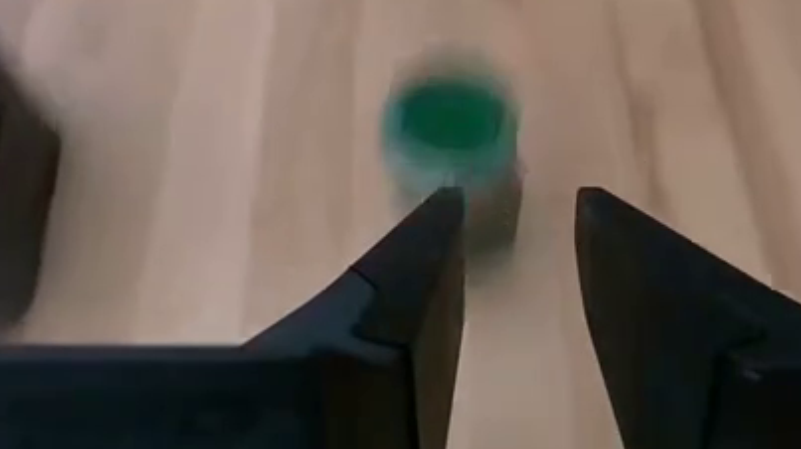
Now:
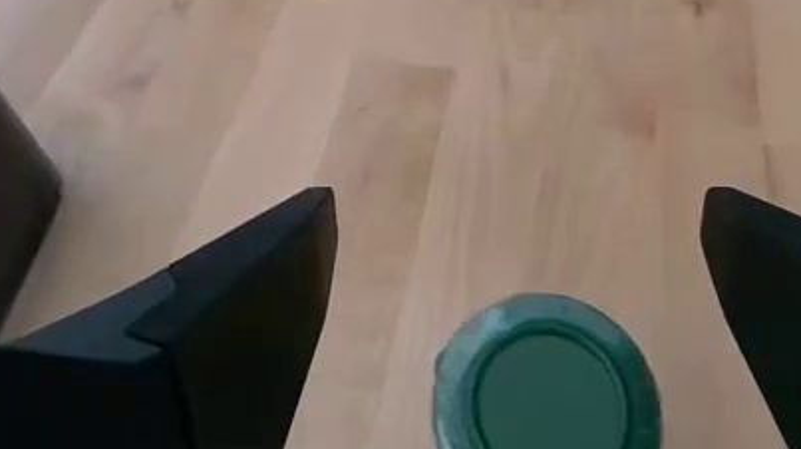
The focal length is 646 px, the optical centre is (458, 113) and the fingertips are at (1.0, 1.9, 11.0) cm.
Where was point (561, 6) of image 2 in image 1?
out of view
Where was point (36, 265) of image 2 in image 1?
[56, 198]
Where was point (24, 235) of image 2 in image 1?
[42, 174]
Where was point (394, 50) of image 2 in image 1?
out of view
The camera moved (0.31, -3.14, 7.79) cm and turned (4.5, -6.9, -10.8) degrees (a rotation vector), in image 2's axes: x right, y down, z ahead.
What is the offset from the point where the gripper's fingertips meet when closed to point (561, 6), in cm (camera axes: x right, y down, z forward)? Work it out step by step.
Same point in image 1: out of view, so can't triangulate
Depth ≈ 32.6 cm
Right of the camera = (x - centre x) · depth / focal length = (561 - 458) · 32.6 / 646 = 5.2 cm
Down from the camera = (y - centre y) · depth / focal length = (6 - 113) · 32.6 / 646 = -5.4 cm
Offset = (right, down, depth) - fingertips = (5.2, -5.4, 32.6) - (1.0, 1.9, 11.0) = (4.2, -7.3, 21.6) cm
Between the fingers? no
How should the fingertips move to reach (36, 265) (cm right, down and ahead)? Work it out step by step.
Same point in image 1: (56, 198)
Lens distortion: small
With the camera's turn undone = (56, 198) rotated by (-4.5, 6.9, 10.8) degrees = (141, 177)
Parallax in x = 141 - 36 = 105 px
Pixels from centre = 141 - 458 = -317 px
Depth = (focal length · move right - pixels from centre · move ahead) / parallax = (646 · 0.31 - (-317) · 7.79) / 105 = (200.26 - (-2469.43)) / 105 = 2669.69 / 105 = 25.4 cm
Right of the camera ≈ -16.8 cm
Down from the camera ≈ 6.1 cm
Offset = (right, down, depth) - fingertips = (-16.8, 6.1, 25.4) - (1.0, 1.9, 11.0) = (-17.8, 4.2, 14.4) cm
Between the fingers? no
